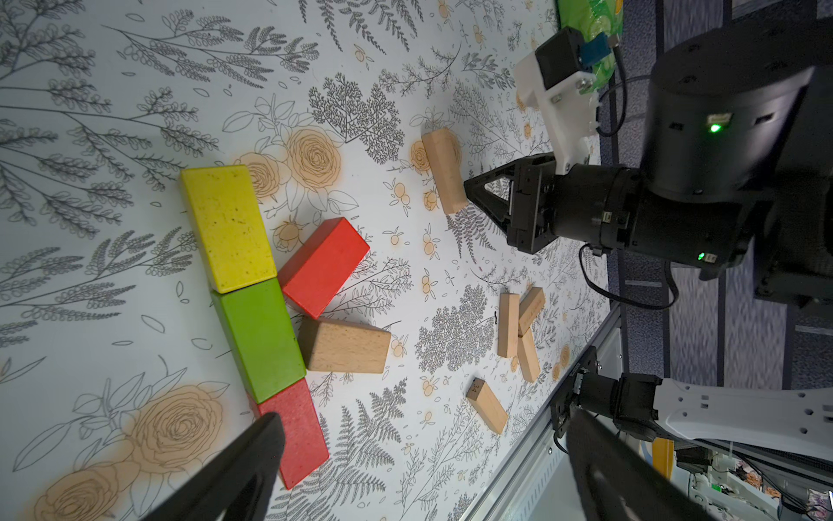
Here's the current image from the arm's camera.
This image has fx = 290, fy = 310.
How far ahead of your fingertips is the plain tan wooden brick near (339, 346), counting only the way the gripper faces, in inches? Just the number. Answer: 3.4
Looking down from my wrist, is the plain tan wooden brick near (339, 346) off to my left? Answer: Yes.
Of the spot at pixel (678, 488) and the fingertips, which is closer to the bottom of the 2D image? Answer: The spot at pixel (678, 488).
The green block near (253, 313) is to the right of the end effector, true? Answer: No.
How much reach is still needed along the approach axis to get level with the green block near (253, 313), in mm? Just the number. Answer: 67
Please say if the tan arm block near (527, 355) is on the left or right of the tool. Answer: right
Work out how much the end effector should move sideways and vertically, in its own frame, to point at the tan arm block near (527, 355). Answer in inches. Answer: right: 5.8; down: 8.0
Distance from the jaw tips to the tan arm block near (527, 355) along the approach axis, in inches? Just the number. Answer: 9.4
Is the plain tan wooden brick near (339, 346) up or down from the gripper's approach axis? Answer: down
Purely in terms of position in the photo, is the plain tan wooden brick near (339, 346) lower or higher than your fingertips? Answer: Higher.
